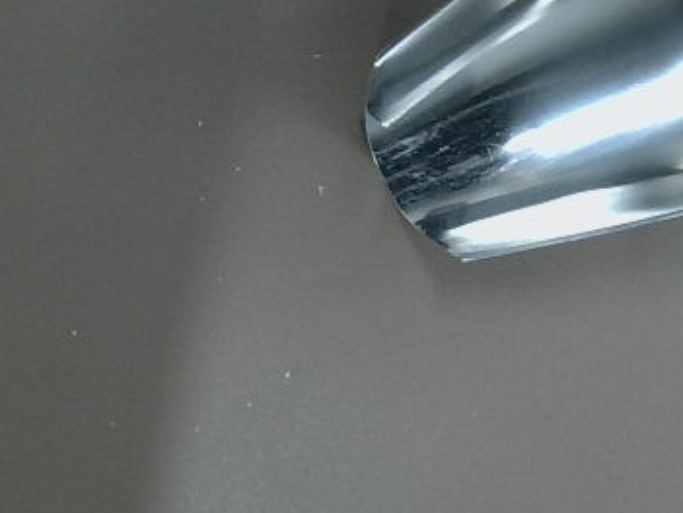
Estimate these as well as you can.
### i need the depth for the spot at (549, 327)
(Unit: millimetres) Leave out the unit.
302

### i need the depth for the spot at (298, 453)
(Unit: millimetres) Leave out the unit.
308

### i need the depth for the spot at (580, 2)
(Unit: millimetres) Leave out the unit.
270

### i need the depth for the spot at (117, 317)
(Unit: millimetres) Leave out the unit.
303

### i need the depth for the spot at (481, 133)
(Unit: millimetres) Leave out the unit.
284

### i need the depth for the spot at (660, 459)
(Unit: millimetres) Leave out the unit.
307

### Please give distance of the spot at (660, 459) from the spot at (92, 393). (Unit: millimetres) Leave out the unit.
195

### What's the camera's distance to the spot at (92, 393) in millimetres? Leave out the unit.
306

